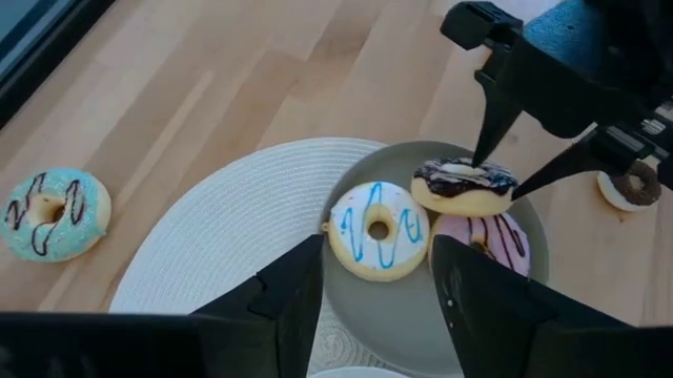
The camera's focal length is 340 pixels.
(1) Compute the depth of point (x=656, y=279) in camera coordinates. Tell me briefly.
Solution: Roughly 0.30 meters.
(2) Work out how far point (x=376, y=343) is from the camera's viewpoint. Tell me briefly.
Solution: I'd estimate 0.27 meters.
(3) Estimate the distance between the camera and point (x=424, y=331). Tell me briefly.
Solution: 0.28 meters, roughly.
(4) In terms of distance to the camera, which is greater: point (x=90, y=252) or point (x=454, y=335)? Tell me briefly.
Solution: Looks like point (x=90, y=252).
(5) How far does point (x=252, y=121) lie from the point of view of this shot? Tell me briefly.
Solution: About 0.35 meters from the camera.
(6) How far into the scene is point (x=650, y=46), counting from the camera? Tell me briefly.
Solution: 0.16 meters or so.
(7) Any idea how far point (x=656, y=279) is from point (x=454, y=335)? Tell me briefly.
Solution: approx 0.34 meters
